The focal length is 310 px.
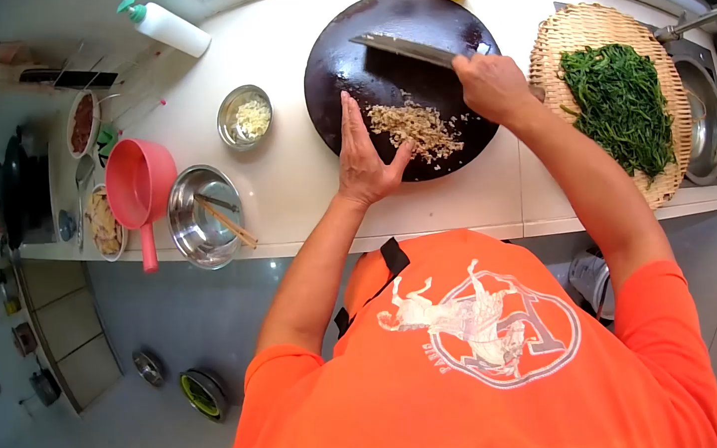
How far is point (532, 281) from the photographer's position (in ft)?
1.03

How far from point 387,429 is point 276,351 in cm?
19.8

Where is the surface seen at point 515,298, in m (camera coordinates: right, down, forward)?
(0.153, 0.076, 0.268)

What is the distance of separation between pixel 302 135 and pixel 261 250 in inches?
10.06

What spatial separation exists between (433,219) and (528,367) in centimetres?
39.9

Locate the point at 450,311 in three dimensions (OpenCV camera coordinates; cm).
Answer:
(9.0, 8.9, 28.7)

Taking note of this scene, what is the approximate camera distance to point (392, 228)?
587 millimetres

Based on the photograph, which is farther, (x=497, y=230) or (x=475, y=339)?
(x=497, y=230)

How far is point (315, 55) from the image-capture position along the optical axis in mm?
498

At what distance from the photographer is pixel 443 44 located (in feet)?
1.53

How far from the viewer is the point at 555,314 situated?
238mm

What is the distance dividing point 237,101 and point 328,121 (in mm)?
246

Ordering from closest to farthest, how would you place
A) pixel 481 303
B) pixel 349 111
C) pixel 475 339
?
pixel 475 339, pixel 481 303, pixel 349 111

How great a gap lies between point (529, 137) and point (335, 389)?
35.3 cm

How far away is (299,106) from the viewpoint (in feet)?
1.95

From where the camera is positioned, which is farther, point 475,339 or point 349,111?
point 349,111

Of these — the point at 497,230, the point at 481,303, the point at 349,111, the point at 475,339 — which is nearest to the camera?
the point at 475,339

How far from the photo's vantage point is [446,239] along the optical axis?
42.2cm

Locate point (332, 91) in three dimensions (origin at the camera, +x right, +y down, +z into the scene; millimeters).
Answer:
(-50, -232, 503)

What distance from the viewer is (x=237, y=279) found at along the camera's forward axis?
159.1 centimetres

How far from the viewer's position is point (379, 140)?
508 mm

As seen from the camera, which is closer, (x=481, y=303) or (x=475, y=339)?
(x=475, y=339)

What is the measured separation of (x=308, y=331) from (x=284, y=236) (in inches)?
11.27
